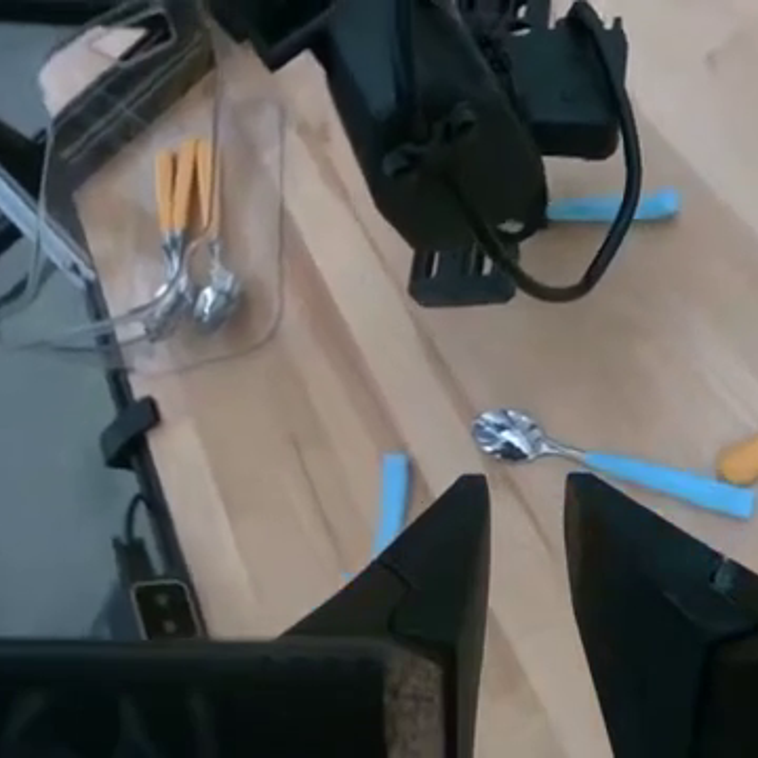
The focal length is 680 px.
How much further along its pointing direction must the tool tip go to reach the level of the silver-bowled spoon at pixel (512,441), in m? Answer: ~0.259 m
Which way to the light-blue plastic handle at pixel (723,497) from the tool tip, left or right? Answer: right
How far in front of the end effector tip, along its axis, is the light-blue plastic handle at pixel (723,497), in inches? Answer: ~7.9 in
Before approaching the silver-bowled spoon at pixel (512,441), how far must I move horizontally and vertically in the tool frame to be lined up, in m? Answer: right 0.021 m, down 0.112 m
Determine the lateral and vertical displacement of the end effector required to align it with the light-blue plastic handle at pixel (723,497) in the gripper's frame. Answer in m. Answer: right 0.121 m, down 0.116 m
